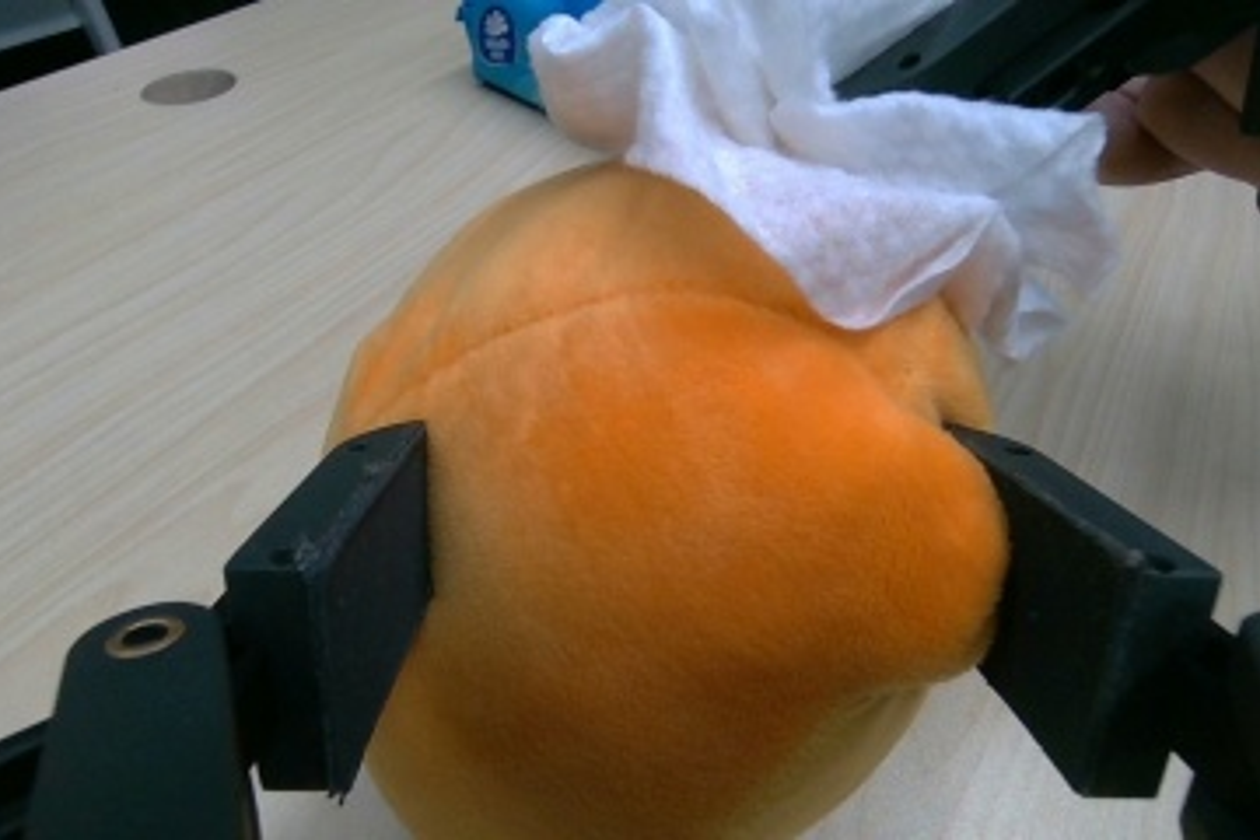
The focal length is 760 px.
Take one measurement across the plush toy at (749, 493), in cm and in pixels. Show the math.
Actual size ≈ 5.9 cm
Endpoints: (433, 531), (982, 466)
Apparent size = √((982 − 433)² + (531 − 466)²) = 553 px
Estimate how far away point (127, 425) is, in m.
0.232
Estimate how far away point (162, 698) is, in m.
0.055
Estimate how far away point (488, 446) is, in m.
0.082
